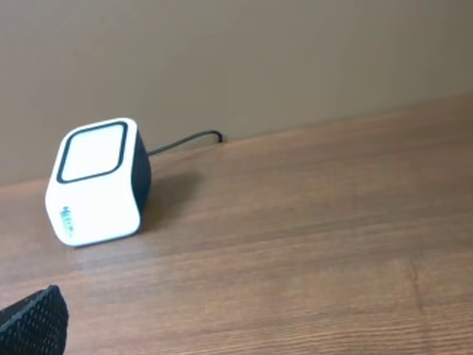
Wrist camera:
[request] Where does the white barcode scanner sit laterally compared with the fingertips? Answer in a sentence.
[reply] The TCP must translate sideways to align with the white barcode scanner, by 19.1cm to the left.
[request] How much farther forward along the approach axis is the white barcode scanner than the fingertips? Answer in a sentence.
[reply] The approach depth from the fingertips to the white barcode scanner is about 33.4cm.
